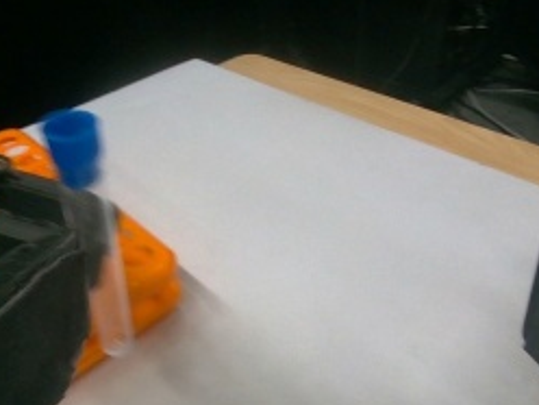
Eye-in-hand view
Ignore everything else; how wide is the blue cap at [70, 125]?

Looks like 1.3 cm.

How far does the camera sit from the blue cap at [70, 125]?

Its depth is about 13.4 cm.

